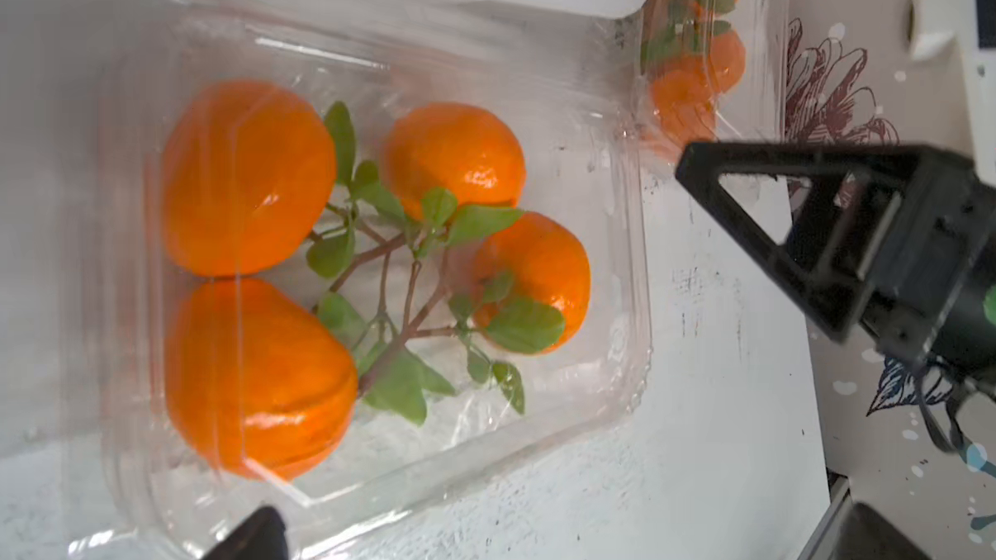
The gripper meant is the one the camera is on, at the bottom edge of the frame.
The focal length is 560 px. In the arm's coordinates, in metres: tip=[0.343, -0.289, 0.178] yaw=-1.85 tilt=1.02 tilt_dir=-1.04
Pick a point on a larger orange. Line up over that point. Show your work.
Larger orange: at (262, 378)
Going straight down, the gripper lands at: (292, 448)
Offset right in the picture ≈ -0.010 m
Offset up in the picture ≈ 0.019 m
Picture right, in the arm's axes = (cos(yaw), sin(yaw)) = (cos(-1.85), sin(-1.85)) = (-0.276, -0.961)
Picture up, in the arm's axes = (-sin(yaw), cos(yaw)) = (0.961, -0.276)
Move = offset right × picture right + offset up × picture up = -0.010 × (-0.276, -0.961) + 0.019 × (0.961, -0.276) = (0.021, 0.004) m
Target = tip + move = (0.343, -0.289) + (0.021, 0.004) = (0.364, -0.285) m
Length of the move = √(0.021² + 0.004²) = 0.021 m
Lined up already (within 0.02 m)? 0.021 ≥ 0.02, so no
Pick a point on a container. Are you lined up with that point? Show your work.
Container: at (713, 16)
Going straight down, the gripper lands at: (292, 448)
Offset right in the picture ≈ 0.276 m
Offset up in the picture ≈ 0.241 m
Picture right, in the arm's axes = (cos(yaw), sin(yaw)) = (cos(-1.85), sin(-1.85)) = (-0.276, -0.961)
Picture up, in the arm's axes = (-sin(yaw), cos(yaw)) = (0.961, -0.276)
Move = offset right × picture right + offset up × picture up = 0.276 × (-0.276, -0.961) + 0.241 × (0.961, -0.276) = (0.155, -0.332) m
Target = tip + move = (0.343, -0.289) + (0.155, -0.332) = (0.498, -0.621) m
Length of the move = √(0.155² + (-0.332)²) = 0.366 m
Lined up (within 0.02 m)? 0.366 ≥ 0.02, so no
